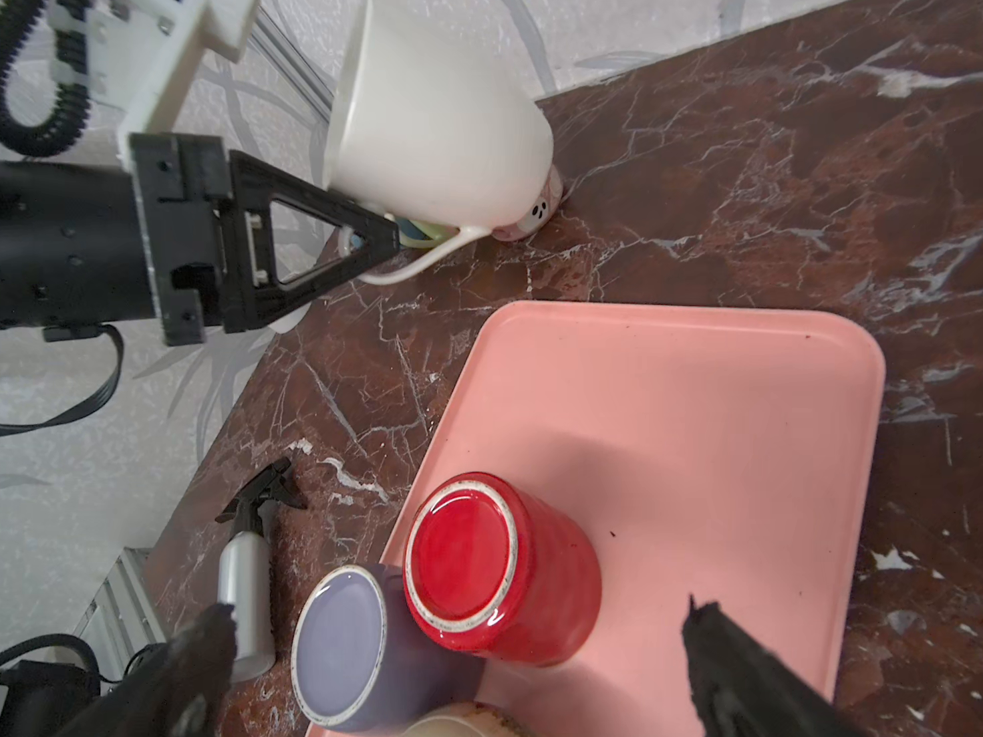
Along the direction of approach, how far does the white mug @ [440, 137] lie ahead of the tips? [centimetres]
Roughly 15.3 centimetres.
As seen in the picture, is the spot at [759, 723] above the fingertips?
No.
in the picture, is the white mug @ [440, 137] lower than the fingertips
No.
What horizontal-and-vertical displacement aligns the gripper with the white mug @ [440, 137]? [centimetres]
0.4 centimetres left; 8.3 centimetres up.
